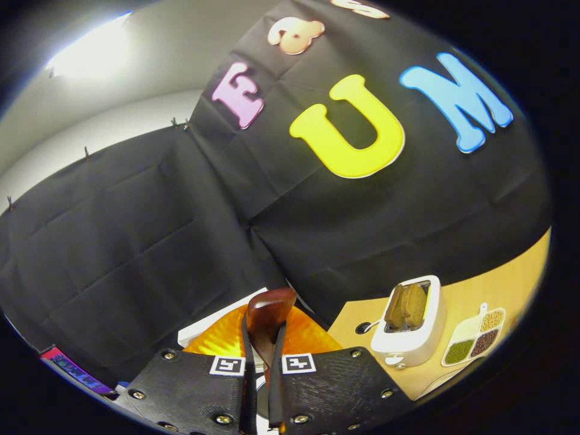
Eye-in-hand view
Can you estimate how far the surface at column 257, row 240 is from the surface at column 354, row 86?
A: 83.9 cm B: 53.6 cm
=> A: 83.9 cm
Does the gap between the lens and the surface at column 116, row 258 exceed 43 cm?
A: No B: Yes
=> B: Yes
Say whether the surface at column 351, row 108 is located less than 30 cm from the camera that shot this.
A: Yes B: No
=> B: No
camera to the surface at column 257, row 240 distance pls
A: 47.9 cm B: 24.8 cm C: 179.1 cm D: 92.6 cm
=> D: 92.6 cm
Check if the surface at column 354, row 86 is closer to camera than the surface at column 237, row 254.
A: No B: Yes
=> B: Yes
